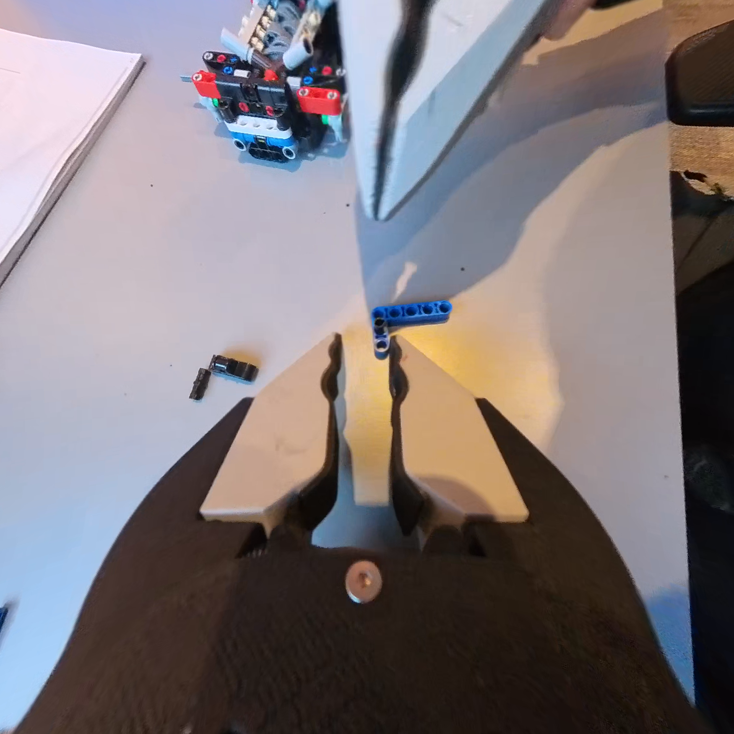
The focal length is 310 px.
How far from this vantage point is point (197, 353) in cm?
16.2

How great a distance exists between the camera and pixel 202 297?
0.17 meters

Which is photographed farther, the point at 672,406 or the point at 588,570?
the point at 672,406

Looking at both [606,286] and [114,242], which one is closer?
[606,286]

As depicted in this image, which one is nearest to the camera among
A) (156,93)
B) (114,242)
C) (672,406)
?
(672,406)

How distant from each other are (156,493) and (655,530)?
0.588 feet

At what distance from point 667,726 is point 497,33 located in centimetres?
12.7

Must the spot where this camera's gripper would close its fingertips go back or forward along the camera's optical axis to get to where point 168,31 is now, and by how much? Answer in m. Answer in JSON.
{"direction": "forward", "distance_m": 0.072}

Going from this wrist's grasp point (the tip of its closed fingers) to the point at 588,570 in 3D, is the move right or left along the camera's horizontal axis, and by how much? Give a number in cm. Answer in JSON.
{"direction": "right", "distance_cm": 4.0}

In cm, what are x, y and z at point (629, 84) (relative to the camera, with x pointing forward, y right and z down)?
(18.1, 15.5, -16.6)

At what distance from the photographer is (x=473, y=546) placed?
0.06 metres

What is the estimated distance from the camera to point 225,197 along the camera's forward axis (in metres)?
0.18

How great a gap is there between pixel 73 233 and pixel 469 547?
0.26 metres

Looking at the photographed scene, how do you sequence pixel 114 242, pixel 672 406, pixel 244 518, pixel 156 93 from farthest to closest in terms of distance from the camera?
pixel 156 93 → pixel 114 242 → pixel 672 406 → pixel 244 518

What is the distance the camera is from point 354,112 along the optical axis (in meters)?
0.09

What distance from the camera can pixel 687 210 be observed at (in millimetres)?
250

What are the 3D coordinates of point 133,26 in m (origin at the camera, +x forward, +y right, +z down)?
(0.228, -0.173, -0.253)

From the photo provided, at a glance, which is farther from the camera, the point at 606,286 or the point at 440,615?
the point at 606,286

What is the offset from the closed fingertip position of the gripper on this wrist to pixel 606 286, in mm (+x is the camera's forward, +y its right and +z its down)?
(1, 120, -25)

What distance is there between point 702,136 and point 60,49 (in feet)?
4.78

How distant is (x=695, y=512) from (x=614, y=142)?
19.9cm

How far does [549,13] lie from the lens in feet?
0.24

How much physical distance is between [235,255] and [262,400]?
0.12m

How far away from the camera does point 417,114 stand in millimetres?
79

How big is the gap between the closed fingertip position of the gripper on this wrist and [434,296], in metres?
0.04

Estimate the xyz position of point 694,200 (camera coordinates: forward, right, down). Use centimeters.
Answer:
(25.3, 26.9, -13.7)

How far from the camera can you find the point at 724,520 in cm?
14.1
